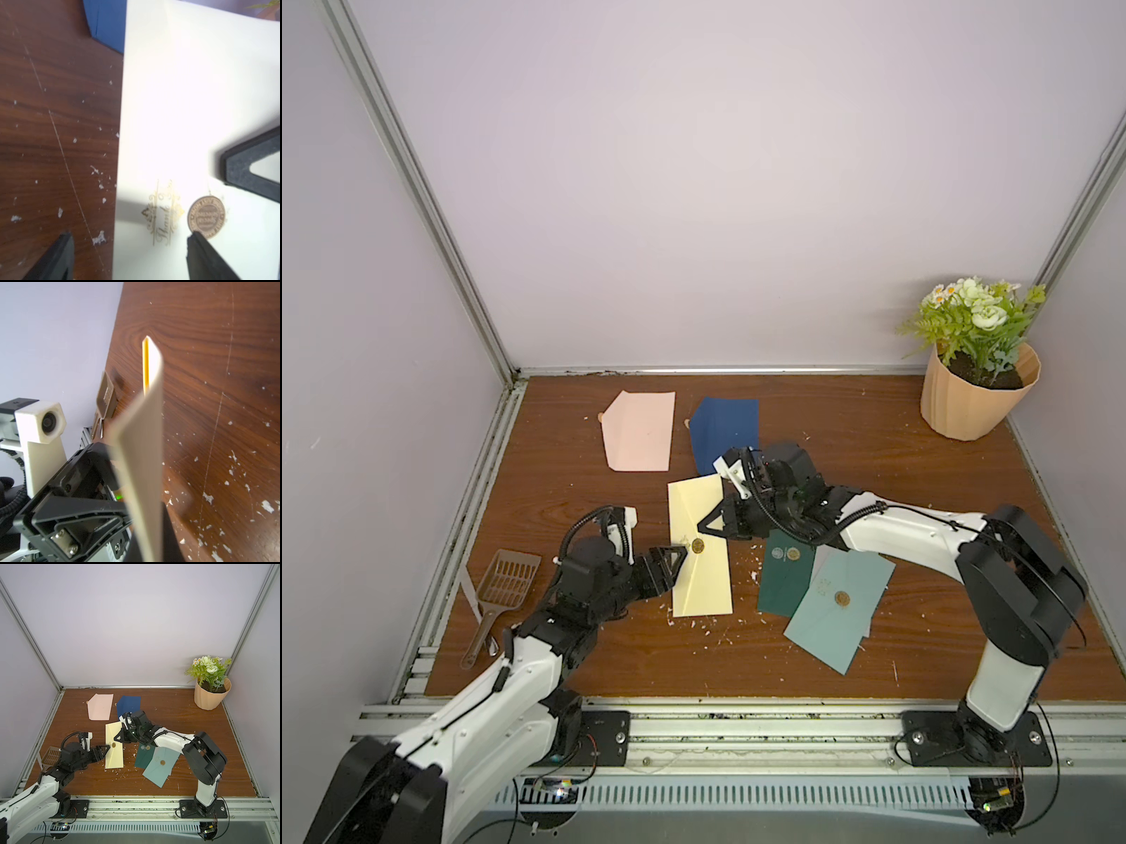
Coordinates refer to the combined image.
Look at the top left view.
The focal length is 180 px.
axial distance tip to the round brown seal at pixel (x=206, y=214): 0.006 metres
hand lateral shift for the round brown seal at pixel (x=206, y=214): 0.041 metres right
